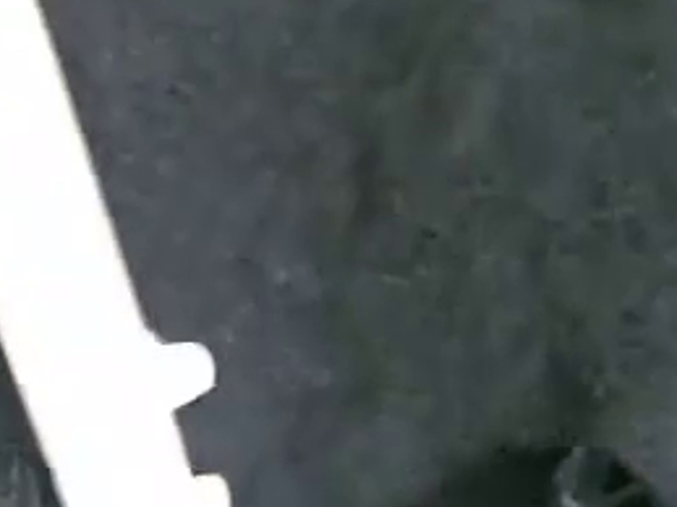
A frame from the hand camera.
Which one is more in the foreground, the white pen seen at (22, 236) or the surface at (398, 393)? the white pen seen at (22, 236)
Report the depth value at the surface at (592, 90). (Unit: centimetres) 11.9 centimetres
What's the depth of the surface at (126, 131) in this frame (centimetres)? 11.1 centimetres
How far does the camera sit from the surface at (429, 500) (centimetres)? 13.1 centimetres
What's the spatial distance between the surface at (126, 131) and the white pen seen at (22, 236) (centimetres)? 1.5 centimetres
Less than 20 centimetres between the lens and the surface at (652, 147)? yes
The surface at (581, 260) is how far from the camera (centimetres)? 12.5 centimetres
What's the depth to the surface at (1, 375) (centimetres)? 11.5 centimetres
